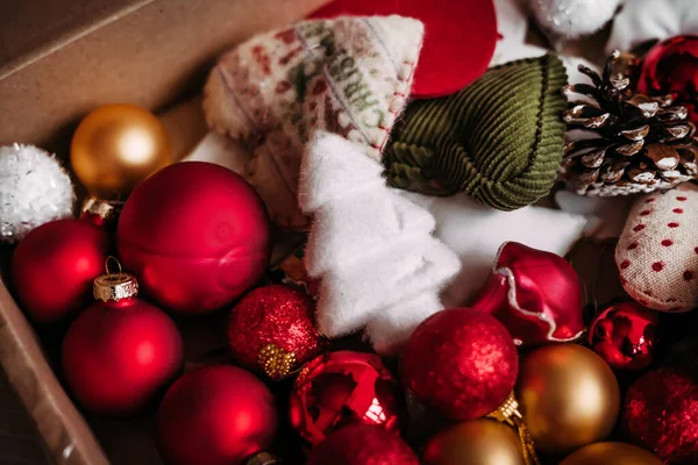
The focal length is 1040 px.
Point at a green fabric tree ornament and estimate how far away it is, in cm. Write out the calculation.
Location: (485, 136)
Opposite edges: (387, 178), (564, 104)
Span in pixels = sqrt((564 - 387)^2 + (178 - 104)^2) = 192 px
Real span: about 10.2 cm
Distance from the camera = focal length * real span / span in pixels = 1040 * 10.2 / 192 = 55.2 cm
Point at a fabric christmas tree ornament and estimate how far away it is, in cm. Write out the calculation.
Location: (311, 95)
Opposite edges: (232, 137), (422, 26)
Span in pixels = sqrt((422 - 232)^2 + (137 - 26)^2) = 220 px
Real span: about 12.2 cm
Distance from the camera = focal length * real span / span in pixels = 1040 * 12.2 / 220 = 57.7 cm
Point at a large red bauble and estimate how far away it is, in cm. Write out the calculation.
Location: (194, 236)
Opposite edges: (123, 206), (265, 267)
Span in pixels = sqrt((265 - 123)^2 + (267 - 206)^2) = 155 px
Real span: about 7.8 cm
Distance from the camera = focal length * real span / span in pixels = 1040 * 7.8 / 155 = 52.3 cm
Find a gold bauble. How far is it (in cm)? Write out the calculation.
Location: (567, 398)
Opposite edges: (549, 345), (582, 445)
Span in pixels = sqrt((582 - 549)^2 + (445 - 345)^2) = 105 px
Real span: about 5.0 cm
Distance from the camera = focal length * real span / span in pixels = 1040 * 5.0 / 105 = 49.5 cm
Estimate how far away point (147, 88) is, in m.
0.624
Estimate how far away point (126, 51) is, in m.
0.598
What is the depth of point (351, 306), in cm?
50.7
